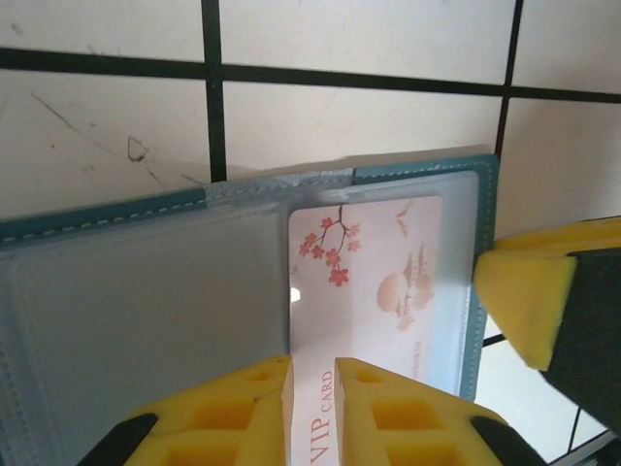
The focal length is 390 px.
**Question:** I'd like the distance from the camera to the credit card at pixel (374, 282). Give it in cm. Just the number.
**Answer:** 12.2

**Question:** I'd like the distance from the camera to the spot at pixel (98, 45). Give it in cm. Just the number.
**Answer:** 7.8

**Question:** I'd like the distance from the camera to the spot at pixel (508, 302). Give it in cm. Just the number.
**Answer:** 11.6

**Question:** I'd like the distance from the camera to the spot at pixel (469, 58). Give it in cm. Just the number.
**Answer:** 12.0

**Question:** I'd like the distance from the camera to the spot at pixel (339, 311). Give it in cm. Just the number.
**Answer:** 11.9

